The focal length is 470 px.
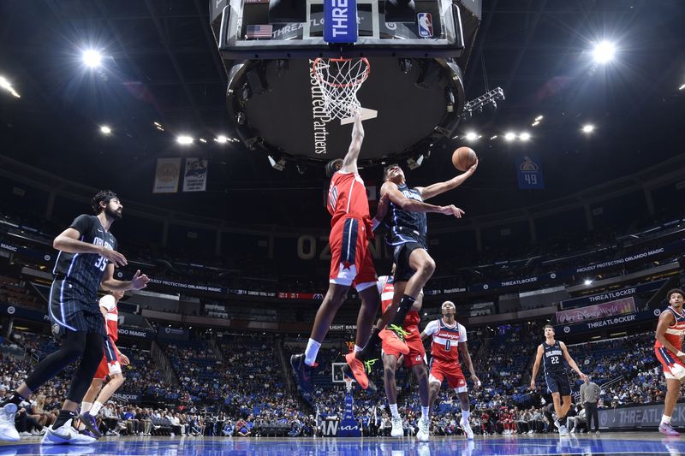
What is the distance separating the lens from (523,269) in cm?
3409

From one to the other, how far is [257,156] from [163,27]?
28.8ft

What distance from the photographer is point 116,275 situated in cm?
3025

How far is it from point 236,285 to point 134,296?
719 centimetres

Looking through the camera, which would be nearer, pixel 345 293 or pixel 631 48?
pixel 345 293

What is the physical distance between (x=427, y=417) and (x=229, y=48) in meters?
5.75

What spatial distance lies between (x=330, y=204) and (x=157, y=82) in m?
17.6

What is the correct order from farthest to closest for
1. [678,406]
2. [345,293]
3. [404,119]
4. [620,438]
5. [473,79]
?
[473,79], [404,119], [678,406], [620,438], [345,293]

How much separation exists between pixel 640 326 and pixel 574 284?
4692 mm

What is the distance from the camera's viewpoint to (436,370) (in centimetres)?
830

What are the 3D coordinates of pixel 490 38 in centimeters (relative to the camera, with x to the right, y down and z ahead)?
(552, -710, 1745)

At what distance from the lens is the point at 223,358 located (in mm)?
32438

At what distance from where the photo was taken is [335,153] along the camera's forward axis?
14094mm

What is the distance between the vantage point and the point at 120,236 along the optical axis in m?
33.5

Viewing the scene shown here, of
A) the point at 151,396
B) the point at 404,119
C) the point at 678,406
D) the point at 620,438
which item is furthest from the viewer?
the point at 151,396

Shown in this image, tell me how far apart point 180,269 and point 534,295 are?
26.3m

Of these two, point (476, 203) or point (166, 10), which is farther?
point (476, 203)

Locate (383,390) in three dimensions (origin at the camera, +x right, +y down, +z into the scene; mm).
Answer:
(2382, 9528, 27359)

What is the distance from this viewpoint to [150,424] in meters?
17.6

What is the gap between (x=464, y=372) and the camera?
29.8 m

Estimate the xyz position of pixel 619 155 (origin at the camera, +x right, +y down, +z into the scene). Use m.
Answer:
(16.38, -4.30, 27.62)

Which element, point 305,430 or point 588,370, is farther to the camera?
point 588,370

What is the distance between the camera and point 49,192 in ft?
100
